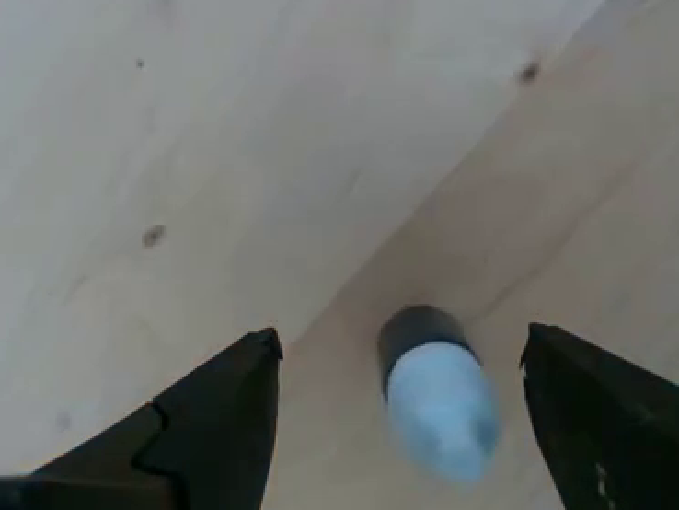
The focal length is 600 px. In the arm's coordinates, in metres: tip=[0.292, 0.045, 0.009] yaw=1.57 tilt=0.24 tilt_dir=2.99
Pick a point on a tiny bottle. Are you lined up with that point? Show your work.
Tiny bottle: pixel (442, 402)
Spot straight below the gripper: (396, 341)
Gap right in the picture ≈ 0.005 m
Gap up in the picture ≈ -0.004 m
Picture right, in the arm's axes = (cos(yaw), sin(yaw)) = (cos(1.57), sin(1.57)) = (0.001, 1.000)
Picture up, in the arm's axes = (-sin(yaw), cos(yaw)) = (-1.000, 0.001)
Move = gap right × picture right + gap up × picture up = 0.005 × (0.001, 1.000) + (-0.004) × (-1.000, 0.001) = (0.004, 0.005) m
New position = tip + move = (0.292, 0.045) + (0.004, 0.005) = (0.296, 0.050) m
Distance to move = √(0.004² + 0.005²) = 0.006 m
Lined up (within 0.02 m)? 0.006 < 0.02, so yes
